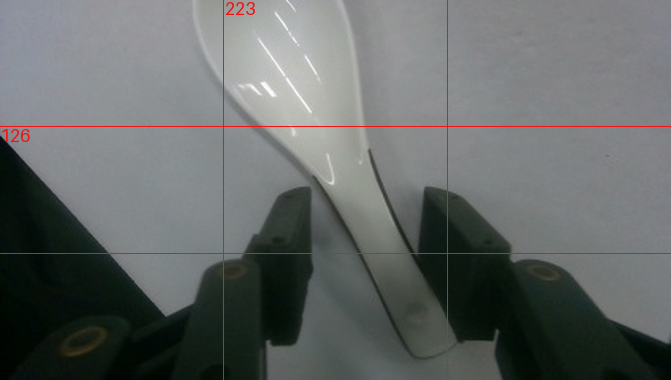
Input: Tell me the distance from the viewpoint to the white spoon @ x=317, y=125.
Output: It's about 0.111 meters away.
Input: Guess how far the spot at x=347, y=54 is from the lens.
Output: Depth: 0.109 meters.
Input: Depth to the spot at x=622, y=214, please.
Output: Somewhere near 0.106 meters.
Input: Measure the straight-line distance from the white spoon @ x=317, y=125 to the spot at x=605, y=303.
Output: The distance is about 0.108 meters.
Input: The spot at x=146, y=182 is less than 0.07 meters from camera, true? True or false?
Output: false
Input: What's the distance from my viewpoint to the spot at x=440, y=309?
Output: Somewhere near 0.096 meters.
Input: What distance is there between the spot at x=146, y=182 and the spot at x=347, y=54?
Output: approx 0.082 meters
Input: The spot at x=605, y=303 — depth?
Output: 0.108 meters.
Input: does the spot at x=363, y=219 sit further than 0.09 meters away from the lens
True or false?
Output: true
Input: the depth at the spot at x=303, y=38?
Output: Close to 0.110 meters.
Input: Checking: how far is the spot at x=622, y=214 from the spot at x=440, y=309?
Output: I get 0.067 meters.
